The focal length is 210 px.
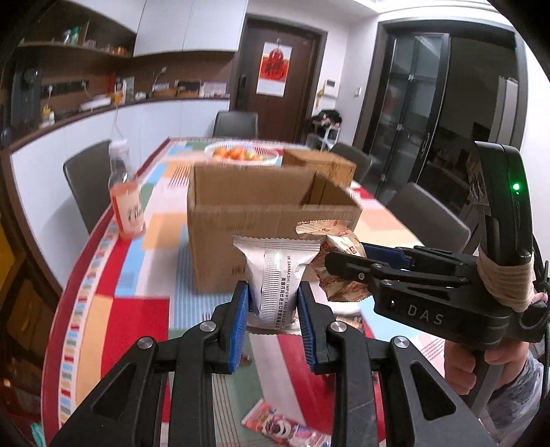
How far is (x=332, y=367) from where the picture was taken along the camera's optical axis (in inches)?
2.62

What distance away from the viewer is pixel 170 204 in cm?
48.2

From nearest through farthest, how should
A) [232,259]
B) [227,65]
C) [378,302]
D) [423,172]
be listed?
[378,302], [232,259], [423,172], [227,65]

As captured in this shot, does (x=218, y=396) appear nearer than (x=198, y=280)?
Yes

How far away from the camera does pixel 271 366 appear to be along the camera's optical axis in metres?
0.23

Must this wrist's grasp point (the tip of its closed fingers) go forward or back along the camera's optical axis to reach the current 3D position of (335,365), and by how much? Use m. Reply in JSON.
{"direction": "back", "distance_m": 0.064}

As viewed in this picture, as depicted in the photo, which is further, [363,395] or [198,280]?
[198,280]

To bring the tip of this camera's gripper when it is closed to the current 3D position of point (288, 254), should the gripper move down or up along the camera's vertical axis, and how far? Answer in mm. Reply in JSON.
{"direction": "up", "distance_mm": 23}

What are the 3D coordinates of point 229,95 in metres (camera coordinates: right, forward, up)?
(-0.442, 1.800, 1.414)

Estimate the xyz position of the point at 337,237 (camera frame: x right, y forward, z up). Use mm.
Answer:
(50, 159, -3)

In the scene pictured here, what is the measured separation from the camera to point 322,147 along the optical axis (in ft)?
7.05

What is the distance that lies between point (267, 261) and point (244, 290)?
2.0 cm

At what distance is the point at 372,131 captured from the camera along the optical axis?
1736mm

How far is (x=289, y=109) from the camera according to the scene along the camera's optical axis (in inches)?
89.06

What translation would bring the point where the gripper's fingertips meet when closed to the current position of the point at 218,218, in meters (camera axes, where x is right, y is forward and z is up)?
(-0.058, 0.092, 0.052)

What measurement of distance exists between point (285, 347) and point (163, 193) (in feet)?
1.60

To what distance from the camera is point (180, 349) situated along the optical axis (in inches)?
2.54

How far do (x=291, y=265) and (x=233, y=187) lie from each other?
270 millimetres

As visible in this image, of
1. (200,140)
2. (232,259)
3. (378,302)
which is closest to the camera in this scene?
(378,302)

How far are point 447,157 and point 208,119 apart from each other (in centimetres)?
347.3

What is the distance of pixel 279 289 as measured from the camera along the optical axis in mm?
114

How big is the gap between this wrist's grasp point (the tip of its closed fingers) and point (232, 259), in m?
0.14

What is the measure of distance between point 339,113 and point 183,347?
2590 millimetres

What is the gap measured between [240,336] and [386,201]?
77.75 inches

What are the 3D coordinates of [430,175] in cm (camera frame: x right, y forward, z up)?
(253.2, 260.1, 93.6)

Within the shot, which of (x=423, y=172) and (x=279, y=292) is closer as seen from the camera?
(x=279, y=292)

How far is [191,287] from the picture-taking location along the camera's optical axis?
1.002 feet
